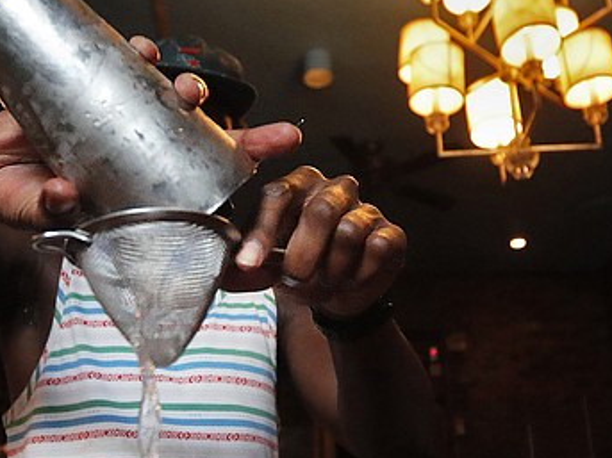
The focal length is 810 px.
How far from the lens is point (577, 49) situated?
3.09 metres

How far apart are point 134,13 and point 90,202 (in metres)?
3.27

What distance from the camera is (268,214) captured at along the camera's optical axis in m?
0.72

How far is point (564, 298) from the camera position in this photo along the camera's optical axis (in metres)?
7.58

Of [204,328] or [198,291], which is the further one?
[204,328]

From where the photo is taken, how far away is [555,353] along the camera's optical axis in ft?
24.5

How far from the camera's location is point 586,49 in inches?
121

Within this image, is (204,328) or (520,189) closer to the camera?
(204,328)

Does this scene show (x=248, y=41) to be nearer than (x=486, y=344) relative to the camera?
Yes

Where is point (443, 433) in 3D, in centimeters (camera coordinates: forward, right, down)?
(714, 119, 180)

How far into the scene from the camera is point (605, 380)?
24.2 feet

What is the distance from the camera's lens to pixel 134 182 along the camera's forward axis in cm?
67

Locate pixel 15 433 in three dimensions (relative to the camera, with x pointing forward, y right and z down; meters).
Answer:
(1.04, -0.39, 0.28)

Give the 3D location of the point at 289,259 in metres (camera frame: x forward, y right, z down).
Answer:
(0.74, -0.02, 0.03)

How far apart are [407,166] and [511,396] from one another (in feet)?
11.8

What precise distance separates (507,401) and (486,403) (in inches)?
7.7

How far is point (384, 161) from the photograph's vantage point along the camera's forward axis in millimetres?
4949

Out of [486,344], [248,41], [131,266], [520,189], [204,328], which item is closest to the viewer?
[131,266]

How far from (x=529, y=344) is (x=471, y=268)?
0.87 meters

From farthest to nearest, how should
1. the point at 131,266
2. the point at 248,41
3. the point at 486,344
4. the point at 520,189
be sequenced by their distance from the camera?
the point at 486,344
the point at 520,189
the point at 248,41
the point at 131,266

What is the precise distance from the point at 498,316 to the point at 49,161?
716cm

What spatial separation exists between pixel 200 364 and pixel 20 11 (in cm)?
50

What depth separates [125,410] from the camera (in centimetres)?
99
